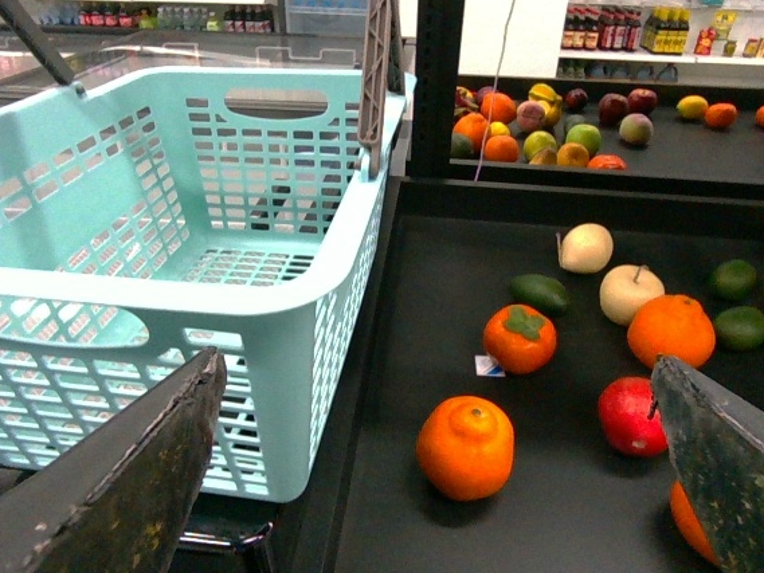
- Find the left/right offset of the orange at (467,446) relative to the tips of the gripper. Use a full sentence.
- The horizontal offset in the image from the tool tip to the orange at (467,446) is 6.1 cm to the right.
- How far ahead of your fingertips is the orange at (467,446), counting only the way the gripper faces? Use a full sentence.
- Measured along the approach axis, the fingertips are short of the orange at (467,446) by 25.1 cm.
